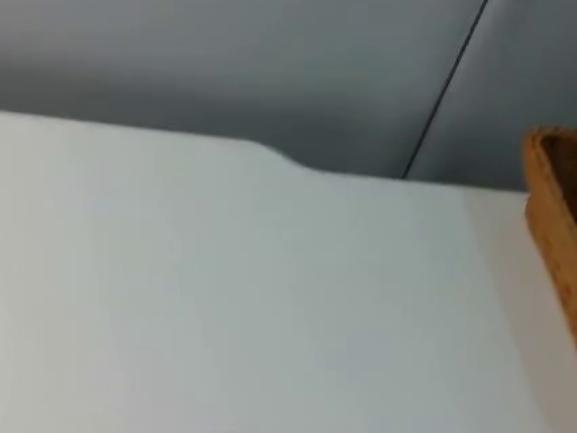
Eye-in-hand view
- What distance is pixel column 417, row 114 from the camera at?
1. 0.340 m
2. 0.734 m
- 2.
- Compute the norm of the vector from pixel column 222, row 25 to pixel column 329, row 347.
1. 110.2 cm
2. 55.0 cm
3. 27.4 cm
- 3.
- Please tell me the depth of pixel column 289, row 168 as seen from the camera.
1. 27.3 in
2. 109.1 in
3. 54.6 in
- 1.
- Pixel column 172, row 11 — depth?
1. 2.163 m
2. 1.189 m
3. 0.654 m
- 3.
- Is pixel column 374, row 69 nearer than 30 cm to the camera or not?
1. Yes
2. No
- 2.
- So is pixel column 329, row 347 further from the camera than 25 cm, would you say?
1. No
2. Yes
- 2.
